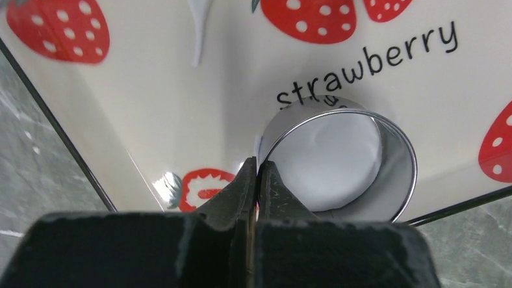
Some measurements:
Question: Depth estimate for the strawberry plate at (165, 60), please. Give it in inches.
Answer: It's about 6.3 inches away.

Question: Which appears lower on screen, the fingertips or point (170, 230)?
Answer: In the camera image, point (170, 230) appears lower than the fingertips.

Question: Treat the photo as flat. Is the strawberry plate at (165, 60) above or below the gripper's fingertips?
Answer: The strawberry plate at (165, 60) appears above the gripper's fingertips in the photo.

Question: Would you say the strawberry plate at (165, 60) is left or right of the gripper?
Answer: Left!

